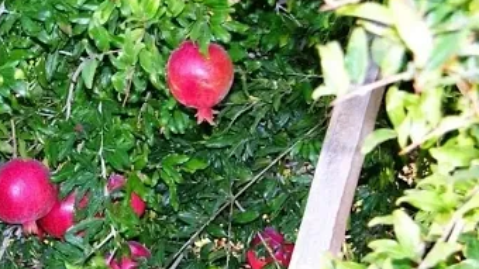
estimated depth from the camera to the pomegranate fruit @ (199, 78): 1.5 metres
